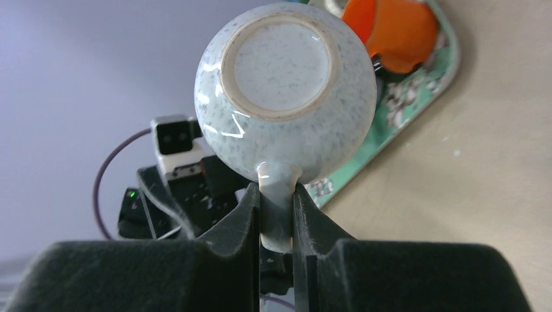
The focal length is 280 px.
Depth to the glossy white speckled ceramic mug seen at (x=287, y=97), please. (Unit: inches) 4.6 inches
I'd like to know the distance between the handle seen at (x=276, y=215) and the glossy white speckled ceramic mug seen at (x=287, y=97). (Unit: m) 0.049 metres
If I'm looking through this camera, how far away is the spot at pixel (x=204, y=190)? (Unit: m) 0.325 metres
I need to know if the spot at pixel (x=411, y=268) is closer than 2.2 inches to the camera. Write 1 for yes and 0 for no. 1
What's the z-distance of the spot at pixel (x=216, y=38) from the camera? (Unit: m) 0.127 metres
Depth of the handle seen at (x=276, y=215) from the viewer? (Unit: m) 0.120 metres
